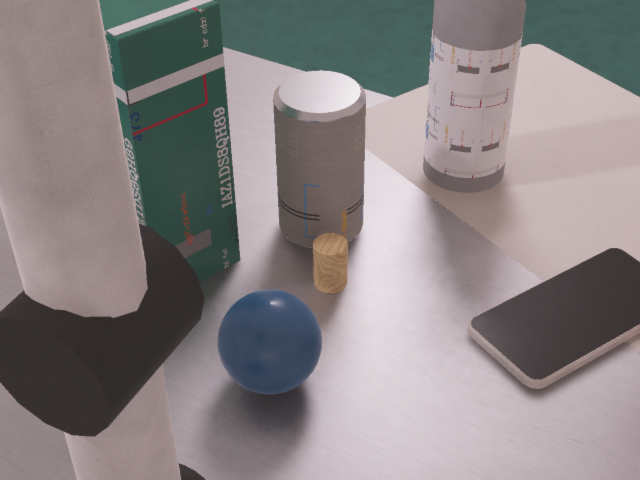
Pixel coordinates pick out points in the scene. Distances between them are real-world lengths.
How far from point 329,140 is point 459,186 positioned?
0.161m

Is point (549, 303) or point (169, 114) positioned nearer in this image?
point (169, 114)

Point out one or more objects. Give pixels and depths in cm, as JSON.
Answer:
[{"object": "phone", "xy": [564, 319], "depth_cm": 66.8}, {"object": "box", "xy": [176, 124], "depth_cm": 62.5}]

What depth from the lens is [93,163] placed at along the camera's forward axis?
0.351 m

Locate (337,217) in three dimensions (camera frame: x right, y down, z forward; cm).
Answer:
(1.3, -1.7, 72.1)

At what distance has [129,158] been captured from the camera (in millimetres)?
625

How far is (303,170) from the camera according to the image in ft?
2.276

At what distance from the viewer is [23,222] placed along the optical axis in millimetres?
362

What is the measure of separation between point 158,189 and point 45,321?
10.58 inches

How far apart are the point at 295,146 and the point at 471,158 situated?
165 millimetres

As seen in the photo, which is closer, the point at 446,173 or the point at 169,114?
the point at 169,114

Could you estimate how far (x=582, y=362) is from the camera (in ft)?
2.104

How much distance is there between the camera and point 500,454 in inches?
23.25

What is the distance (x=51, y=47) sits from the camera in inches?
12.48

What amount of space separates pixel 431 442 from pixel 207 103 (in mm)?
259

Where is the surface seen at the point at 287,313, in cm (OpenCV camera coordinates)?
(-2.0, 4.5, 59.6)

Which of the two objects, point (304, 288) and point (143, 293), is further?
point (304, 288)

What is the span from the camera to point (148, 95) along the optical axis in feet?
1.963
